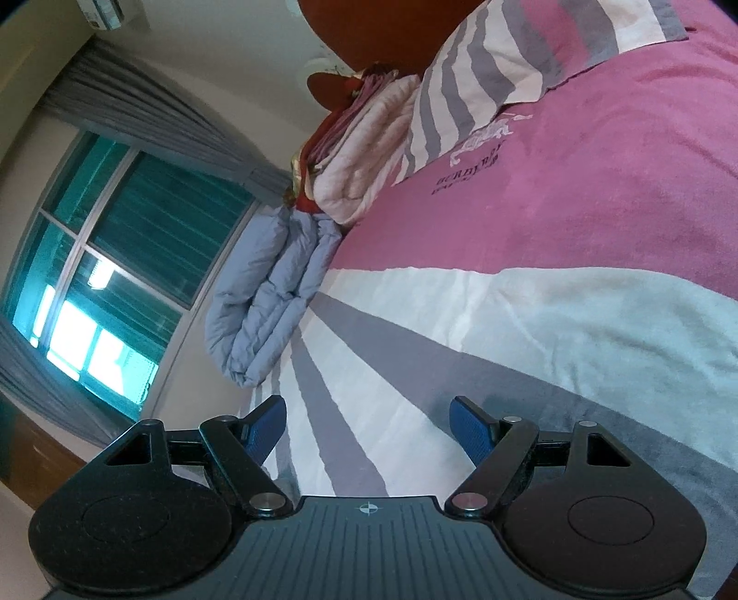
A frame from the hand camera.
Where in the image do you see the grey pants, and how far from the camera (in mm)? Not found
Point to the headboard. (378, 33)
